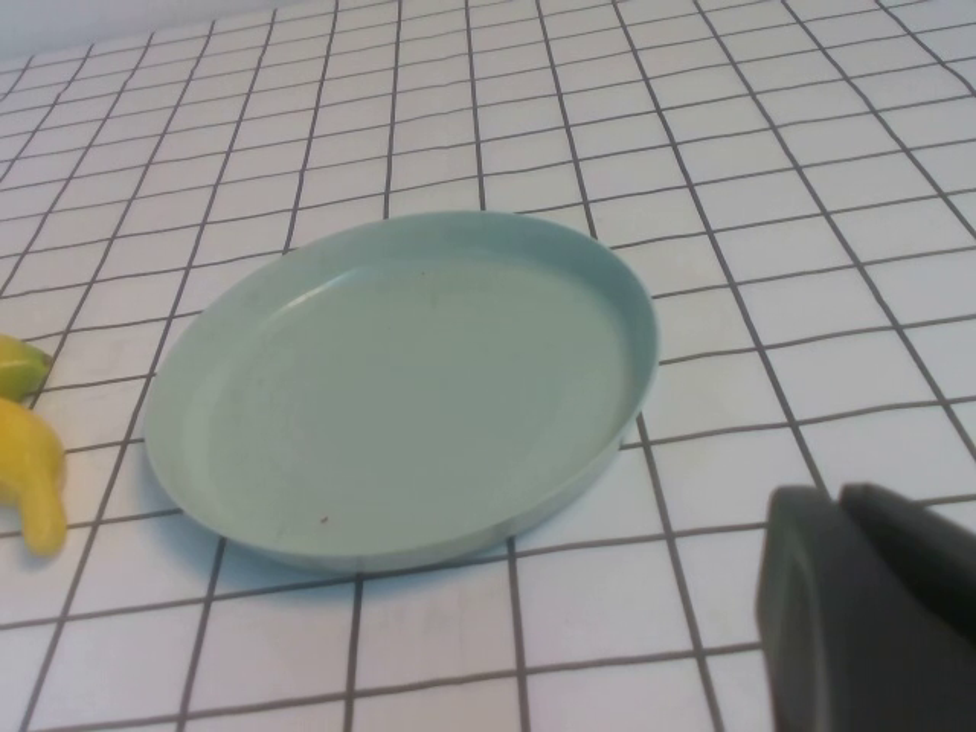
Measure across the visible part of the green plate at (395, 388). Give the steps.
Real size ≈ 19.6 cm
Edge pixels: (146, 450), (658, 336)
Size in pixels = sqrt((658 - 146)^2 + (450 - 336)^2) = 525 px
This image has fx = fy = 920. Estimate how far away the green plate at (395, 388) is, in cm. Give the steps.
Depth = focal length * real size / size in pixels = 920 * 19.6 / 525 = 34.3 cm
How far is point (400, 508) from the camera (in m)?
0.33
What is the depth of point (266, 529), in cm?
32.7
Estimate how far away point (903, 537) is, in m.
0.10
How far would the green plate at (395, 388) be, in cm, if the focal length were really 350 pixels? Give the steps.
Depth = focal length * real size / size in pixels = 350 * 19.6 / 525 = 13.1 cm
